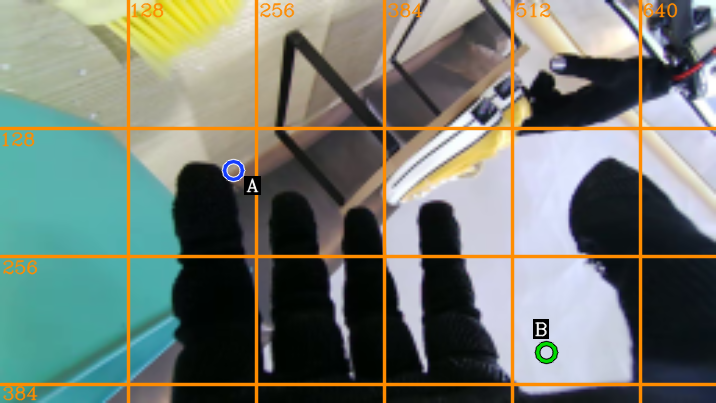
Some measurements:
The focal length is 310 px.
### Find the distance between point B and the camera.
50.0 cm

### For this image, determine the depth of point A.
45.7 cm

